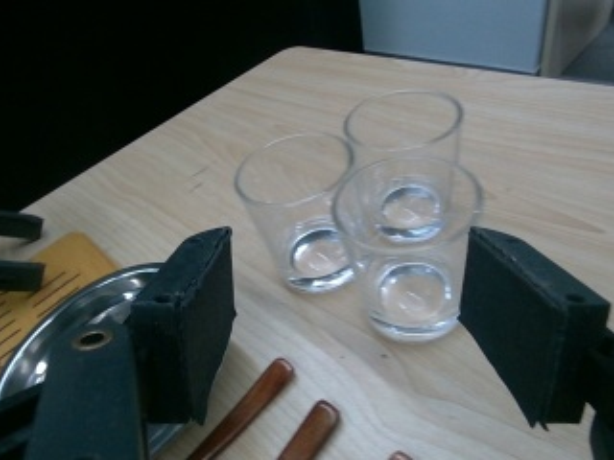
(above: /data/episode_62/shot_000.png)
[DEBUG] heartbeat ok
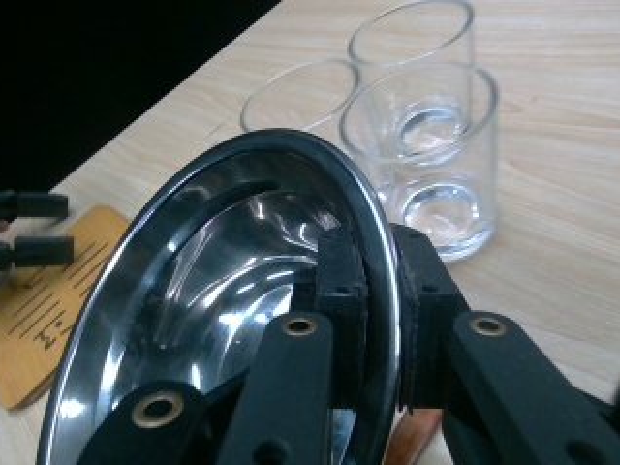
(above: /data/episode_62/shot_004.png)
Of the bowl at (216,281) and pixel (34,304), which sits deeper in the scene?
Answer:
pixel (34,304)
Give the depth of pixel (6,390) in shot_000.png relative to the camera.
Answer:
23.2 cm
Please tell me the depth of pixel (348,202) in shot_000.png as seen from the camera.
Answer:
22.5 cm
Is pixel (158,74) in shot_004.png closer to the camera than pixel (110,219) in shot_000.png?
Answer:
nope
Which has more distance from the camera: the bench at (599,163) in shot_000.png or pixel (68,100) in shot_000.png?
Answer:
pixel (68,100) in shot_000.png
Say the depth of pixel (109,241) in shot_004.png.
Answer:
35.7 cm
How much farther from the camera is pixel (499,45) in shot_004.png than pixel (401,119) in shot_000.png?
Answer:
5.8 cm
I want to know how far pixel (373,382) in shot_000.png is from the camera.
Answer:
23.0 cm
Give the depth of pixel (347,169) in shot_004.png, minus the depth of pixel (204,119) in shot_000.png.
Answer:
-41.2 cm
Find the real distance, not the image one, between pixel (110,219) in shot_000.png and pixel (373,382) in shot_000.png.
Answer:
30.5 cm
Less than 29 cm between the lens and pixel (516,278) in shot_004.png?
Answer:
yep
